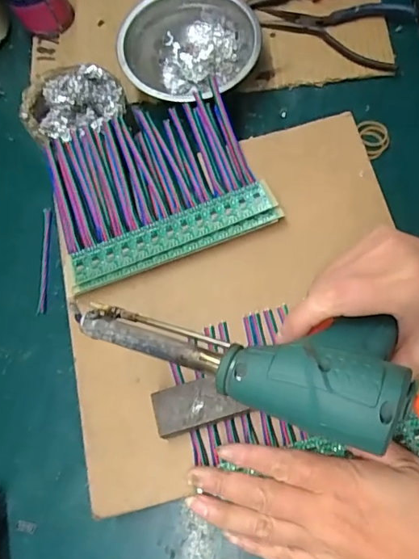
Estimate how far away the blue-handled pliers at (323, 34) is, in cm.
45.9
